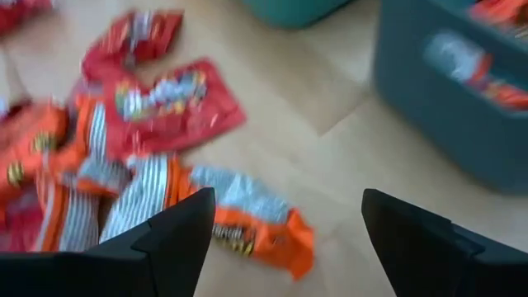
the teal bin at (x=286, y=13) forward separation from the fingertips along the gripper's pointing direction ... 0.12 metres
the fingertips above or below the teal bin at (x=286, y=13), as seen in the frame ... below
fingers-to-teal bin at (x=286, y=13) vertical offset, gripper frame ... up by 0.08 metres
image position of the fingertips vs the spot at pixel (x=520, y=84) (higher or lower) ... lower
